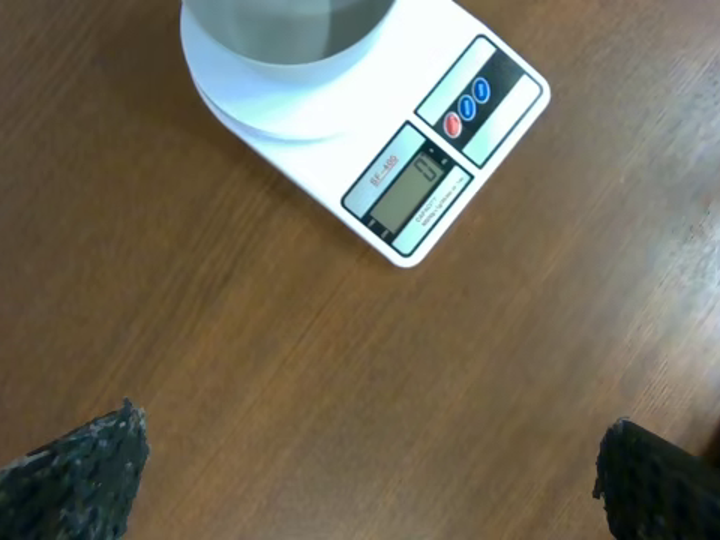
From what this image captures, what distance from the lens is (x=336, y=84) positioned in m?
0.289

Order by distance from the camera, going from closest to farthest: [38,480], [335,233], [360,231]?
[38,480]
[360,231]
[335,233]

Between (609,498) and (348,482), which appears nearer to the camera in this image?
(609,498)

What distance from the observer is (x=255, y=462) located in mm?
314

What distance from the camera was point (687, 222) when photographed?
0.310 m

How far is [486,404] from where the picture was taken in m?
0.309

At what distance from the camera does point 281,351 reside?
0.319 metres

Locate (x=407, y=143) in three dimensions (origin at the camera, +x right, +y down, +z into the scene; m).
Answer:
(0.030, -0.079, 0.303)

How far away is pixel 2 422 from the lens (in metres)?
0.325

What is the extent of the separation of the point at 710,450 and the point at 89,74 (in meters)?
0.483

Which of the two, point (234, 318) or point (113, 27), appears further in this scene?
point (113, 27)

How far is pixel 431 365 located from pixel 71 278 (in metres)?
0.245

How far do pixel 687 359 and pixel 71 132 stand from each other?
0.438m

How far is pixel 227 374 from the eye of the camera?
319mm

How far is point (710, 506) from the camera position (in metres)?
0.066

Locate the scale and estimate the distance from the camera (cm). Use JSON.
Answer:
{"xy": [417, 167], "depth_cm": 30.4}

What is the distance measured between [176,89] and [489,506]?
34.5 centimetres

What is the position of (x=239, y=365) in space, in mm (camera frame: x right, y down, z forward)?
(-78, 62, 319)
